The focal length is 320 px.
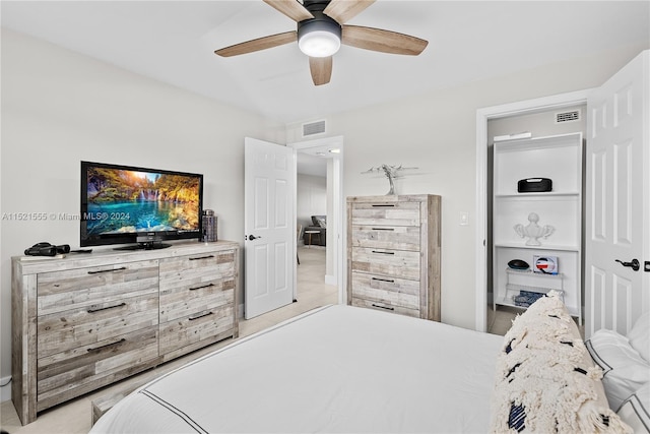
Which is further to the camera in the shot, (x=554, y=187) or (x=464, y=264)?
(x=554, y=187)

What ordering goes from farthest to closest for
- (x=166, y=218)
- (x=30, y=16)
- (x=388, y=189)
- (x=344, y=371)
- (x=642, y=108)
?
(x=388, y=189), (x=166, y=218), (x=30, y=16), (x=642, y=108), (x=344, y=371)

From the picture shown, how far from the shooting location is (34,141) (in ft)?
7.65

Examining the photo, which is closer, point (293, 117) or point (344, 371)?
point (344, 371)

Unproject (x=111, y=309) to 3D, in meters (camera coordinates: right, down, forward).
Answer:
(-1.53, 0.66, 2.30)

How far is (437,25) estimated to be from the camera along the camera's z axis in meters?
2.22

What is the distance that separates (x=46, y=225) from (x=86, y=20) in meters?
1.48

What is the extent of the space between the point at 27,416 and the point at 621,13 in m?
4.45

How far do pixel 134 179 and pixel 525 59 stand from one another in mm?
3408

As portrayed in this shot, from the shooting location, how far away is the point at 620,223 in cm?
200

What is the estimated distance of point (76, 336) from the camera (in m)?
2.13

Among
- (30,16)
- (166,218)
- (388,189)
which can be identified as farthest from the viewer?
(388,189)

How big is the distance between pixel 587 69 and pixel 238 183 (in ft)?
11.5

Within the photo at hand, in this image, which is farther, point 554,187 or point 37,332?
point 554,187

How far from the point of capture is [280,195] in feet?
13.7

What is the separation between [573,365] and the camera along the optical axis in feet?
2.50

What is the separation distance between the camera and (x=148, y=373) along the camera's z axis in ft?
8.29

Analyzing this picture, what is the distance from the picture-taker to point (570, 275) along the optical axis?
3.83 m

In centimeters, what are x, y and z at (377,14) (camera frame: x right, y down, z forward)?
(34, -132, 209)

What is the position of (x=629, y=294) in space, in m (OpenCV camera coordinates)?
(1.76, 0.45, 1.86)

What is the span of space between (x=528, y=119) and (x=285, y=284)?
363 cm

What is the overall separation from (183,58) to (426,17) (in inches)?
76.3

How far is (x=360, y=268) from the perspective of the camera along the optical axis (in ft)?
11.0
